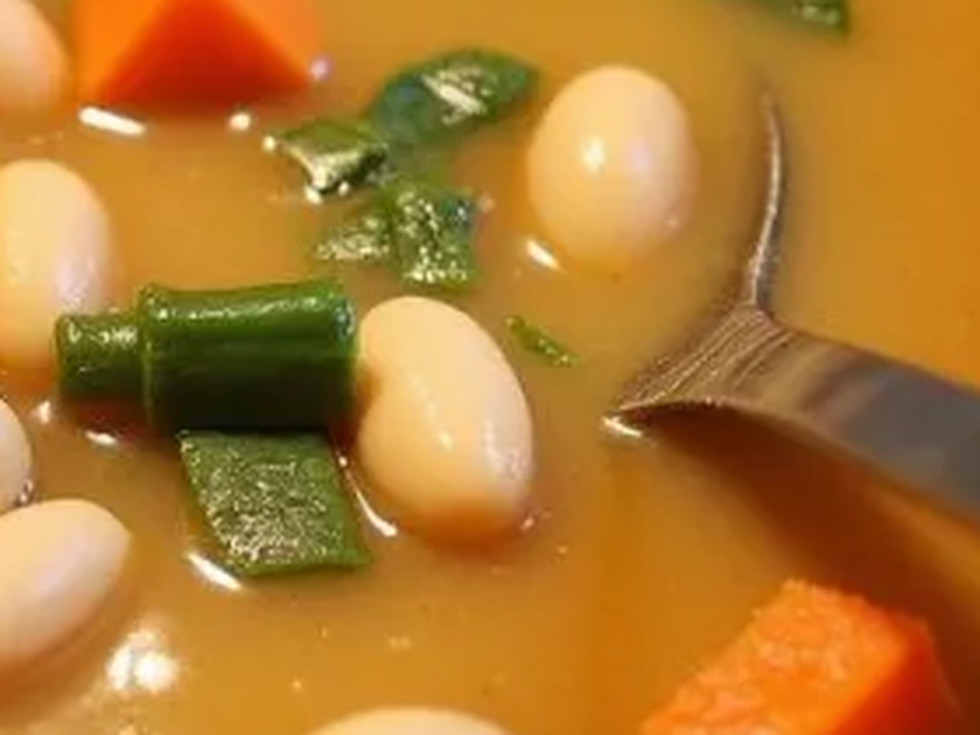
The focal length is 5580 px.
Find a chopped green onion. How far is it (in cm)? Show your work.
Location: (243, 355)
Endpoints: (61, 358), (351, 355)
Span in the image = sqrt((351 - 61)^2 + (358 - 355)^2) = 290 px
Physical span: about 1.7 cm
Depth = focal length * physical span / span in the image = 5580 * 1.7 / 290 = 32.7 cm
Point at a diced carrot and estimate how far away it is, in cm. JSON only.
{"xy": [796, 715], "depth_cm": 30.9}
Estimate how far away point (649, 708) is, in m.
0.315
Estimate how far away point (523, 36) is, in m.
0.355
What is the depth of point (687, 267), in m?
0.339
